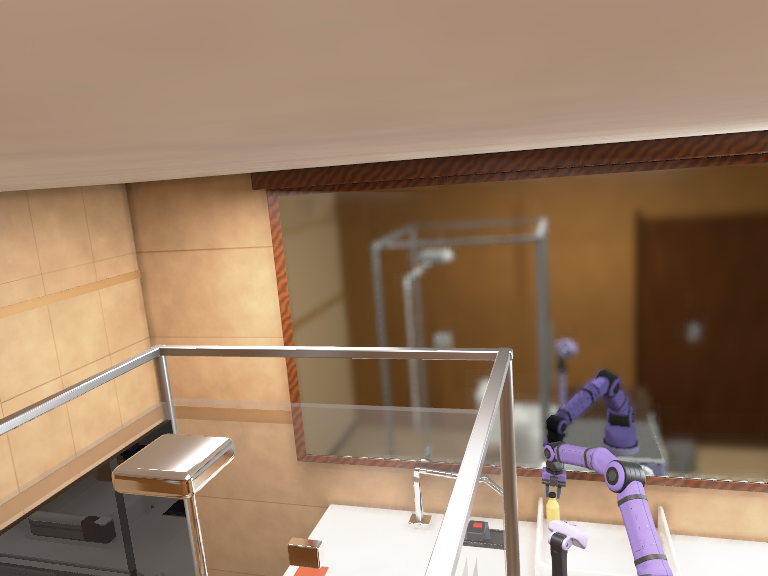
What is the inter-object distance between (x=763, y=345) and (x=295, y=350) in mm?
1825

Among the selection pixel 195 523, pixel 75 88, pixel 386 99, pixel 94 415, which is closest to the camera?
pixel 75 88

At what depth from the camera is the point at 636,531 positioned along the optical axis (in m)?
1.965

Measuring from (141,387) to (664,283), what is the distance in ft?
8.249

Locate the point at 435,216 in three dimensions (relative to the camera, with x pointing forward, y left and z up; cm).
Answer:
(257.5, -21.8, 30.3)

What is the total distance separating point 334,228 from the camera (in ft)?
8.899

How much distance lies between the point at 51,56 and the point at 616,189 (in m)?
2.467

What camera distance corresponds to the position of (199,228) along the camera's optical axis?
2.976 m

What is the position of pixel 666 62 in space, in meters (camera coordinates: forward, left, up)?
(0.182, -0.085, 0.068)

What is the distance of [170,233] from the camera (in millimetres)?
3027

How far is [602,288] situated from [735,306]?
48.5cm

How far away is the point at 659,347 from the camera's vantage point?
243.5 centimetres

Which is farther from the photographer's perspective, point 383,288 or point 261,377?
point 261,377

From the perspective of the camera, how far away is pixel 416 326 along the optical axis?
270.2 centimetres

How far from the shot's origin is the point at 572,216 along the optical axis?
2422mm

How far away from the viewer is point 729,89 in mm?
298

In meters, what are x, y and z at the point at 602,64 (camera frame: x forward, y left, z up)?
(0.176, -0.063, 0.065)

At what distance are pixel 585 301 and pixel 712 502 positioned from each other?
1.025 m

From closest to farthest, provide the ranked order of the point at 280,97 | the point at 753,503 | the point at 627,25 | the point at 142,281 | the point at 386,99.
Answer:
1. the point at 627,25
2. the point at 280,97
3. the point at 386,99
4. the point at 753,503
5. the point at 142,281

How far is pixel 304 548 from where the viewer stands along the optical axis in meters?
1.763

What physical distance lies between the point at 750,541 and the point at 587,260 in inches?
54.46

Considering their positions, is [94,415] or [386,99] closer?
[386,99]

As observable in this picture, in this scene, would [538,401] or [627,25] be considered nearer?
[627,25]
